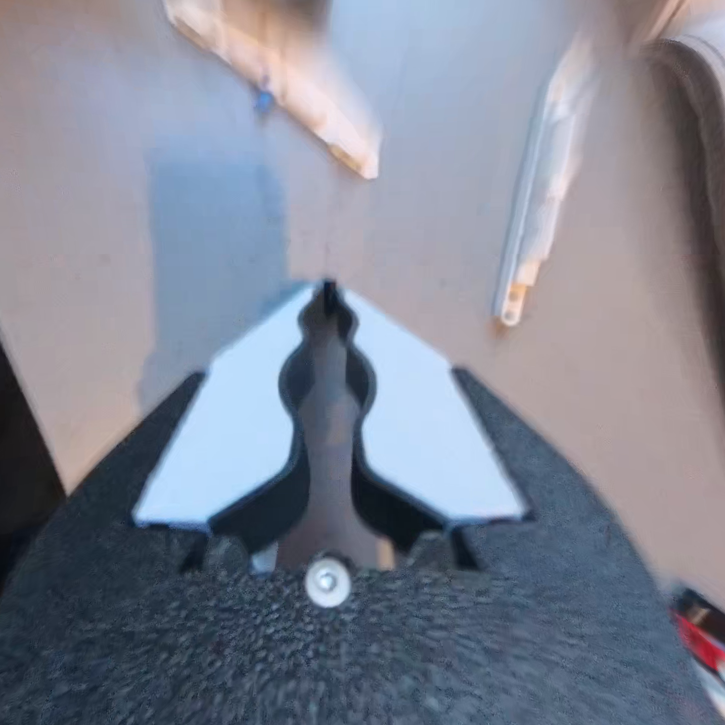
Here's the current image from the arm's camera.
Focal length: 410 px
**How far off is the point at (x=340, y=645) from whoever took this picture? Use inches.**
2.0 inches.

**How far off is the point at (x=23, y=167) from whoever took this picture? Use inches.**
5.2 inches.

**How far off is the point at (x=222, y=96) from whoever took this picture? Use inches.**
5.6 inches.

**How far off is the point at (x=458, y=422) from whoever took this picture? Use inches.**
3.3 inches.

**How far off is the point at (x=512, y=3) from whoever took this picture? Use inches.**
6.1 inches.

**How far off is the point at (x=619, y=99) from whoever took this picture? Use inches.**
6.8 inches.

